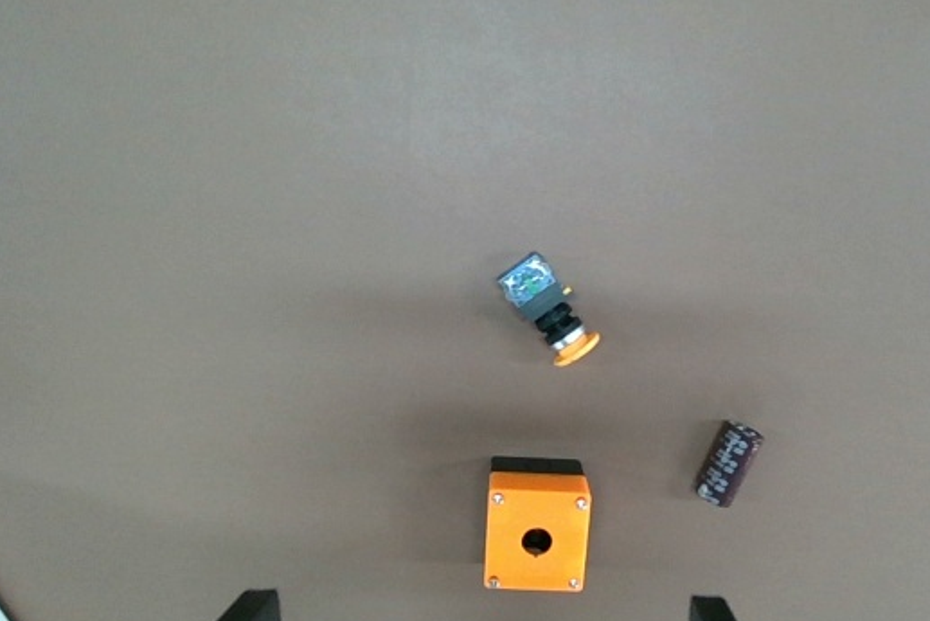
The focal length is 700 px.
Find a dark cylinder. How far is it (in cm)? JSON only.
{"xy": [731, 463], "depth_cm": 52.7}
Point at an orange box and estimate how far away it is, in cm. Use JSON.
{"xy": [536, 522], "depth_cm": 49.3}
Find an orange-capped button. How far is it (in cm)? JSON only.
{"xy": [551, 312], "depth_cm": 49.5}
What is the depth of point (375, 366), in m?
0.53
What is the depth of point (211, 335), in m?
0.51
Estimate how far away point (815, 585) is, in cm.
58.7
